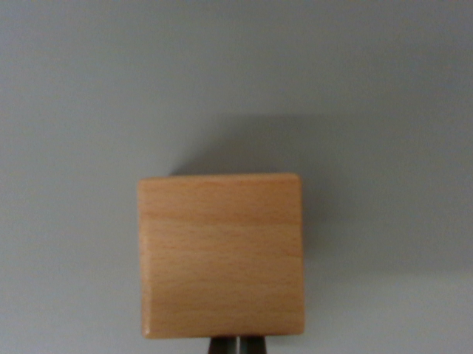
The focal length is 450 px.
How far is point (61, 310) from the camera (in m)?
0.17
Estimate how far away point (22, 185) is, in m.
0.16
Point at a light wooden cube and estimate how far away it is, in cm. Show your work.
Pixel: (220, 236)
Endpoints: (140, 257), (302, 253)
Apparent size = √((302 − 140)² + (257 − 253)²) = 162 px
Actual size ≈ 4.3 cm
Distance from the camera = focal length × actual size ÷ apparent size = 450 × 4.3 ÷ 162 = 11.9 cm
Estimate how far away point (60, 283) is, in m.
0.16
